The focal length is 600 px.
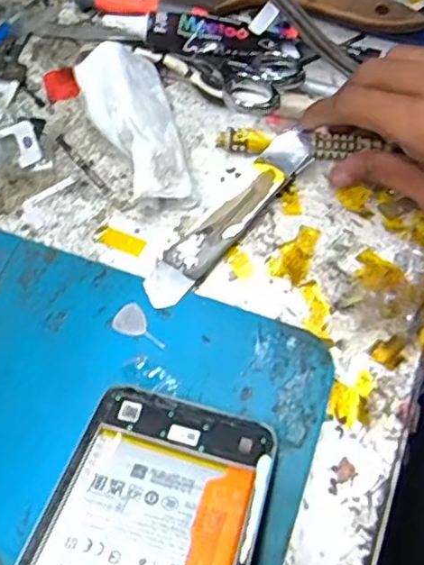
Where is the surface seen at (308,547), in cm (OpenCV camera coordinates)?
(3.9, 10.6, 25.0)

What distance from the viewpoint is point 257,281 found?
0.29 metres

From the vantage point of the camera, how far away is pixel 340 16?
1.125 ft

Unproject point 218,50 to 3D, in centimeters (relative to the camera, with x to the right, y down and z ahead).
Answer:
(0.4, -13.3, 33.6)

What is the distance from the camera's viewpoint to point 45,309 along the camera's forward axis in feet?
0.96

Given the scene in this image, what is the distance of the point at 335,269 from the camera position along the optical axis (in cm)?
29.5

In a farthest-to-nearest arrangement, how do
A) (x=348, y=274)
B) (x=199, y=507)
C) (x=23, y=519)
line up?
(x=348, y=274), (x=23, y=519), (x=199, y=507)

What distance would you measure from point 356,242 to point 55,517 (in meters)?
0.18

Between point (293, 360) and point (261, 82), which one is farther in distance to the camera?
point (261, 82)

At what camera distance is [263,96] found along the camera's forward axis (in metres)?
0.32

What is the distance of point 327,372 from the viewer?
275 millimetres

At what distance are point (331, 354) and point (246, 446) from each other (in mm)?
58

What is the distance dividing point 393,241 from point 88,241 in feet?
0.51

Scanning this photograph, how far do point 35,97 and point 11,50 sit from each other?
0.120ft

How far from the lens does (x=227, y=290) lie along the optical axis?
11.56 inches

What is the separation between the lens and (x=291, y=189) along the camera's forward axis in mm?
314

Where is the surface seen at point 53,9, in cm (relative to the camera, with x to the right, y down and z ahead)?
(-9.8, -17.0, 36.9)

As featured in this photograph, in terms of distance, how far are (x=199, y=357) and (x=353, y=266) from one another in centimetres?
8.7

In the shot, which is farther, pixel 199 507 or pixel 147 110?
pixel 147 110

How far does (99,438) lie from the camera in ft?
0.84

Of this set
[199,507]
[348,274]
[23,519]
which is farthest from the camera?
[348,274]

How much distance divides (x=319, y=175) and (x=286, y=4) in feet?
0.29
